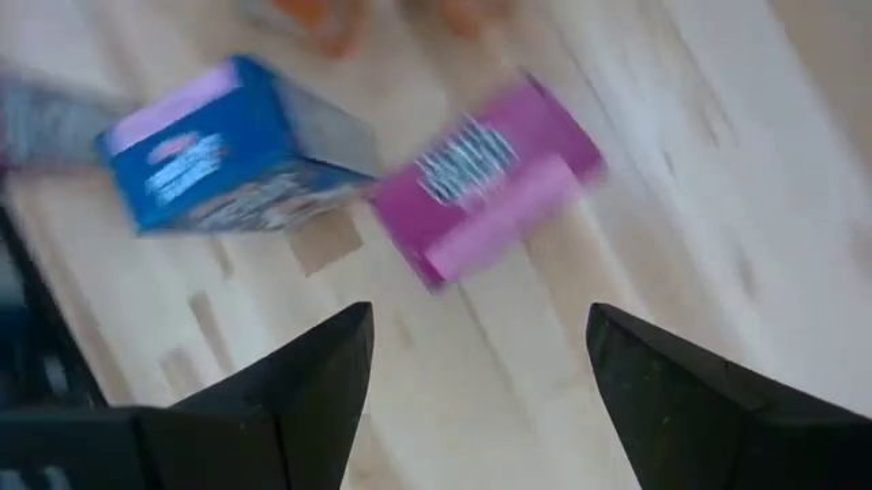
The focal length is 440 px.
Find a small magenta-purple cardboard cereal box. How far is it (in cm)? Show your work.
Position in the image: (510, 165)
Endpoints: (399, 250), (573, 118)
Size in the image = sqrt((573 - 399)**2 + (250 - 118)**2) = 218 px
True size ~ 7.0 cm
Depth = focal length * true size / size in the image = 440 * 7.0 / 218 = 14.1 cm
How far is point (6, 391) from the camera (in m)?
0.304
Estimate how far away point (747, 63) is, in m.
0.236
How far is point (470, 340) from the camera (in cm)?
27.4
